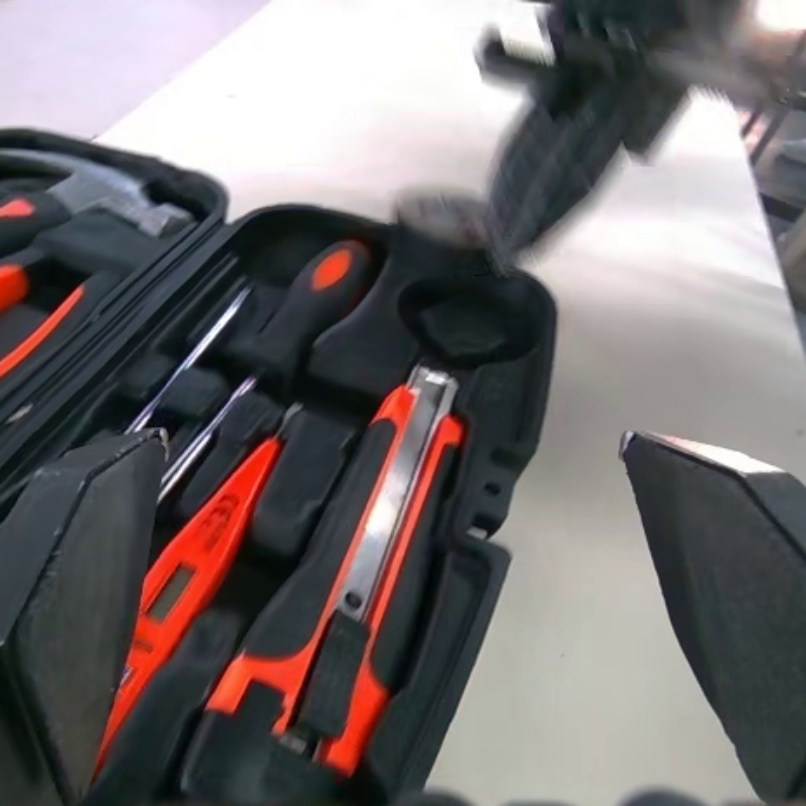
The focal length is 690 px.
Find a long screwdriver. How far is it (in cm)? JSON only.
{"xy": [310, 681], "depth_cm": 16.4}
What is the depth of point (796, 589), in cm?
6.7
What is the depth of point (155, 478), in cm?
10.0
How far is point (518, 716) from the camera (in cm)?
18.2
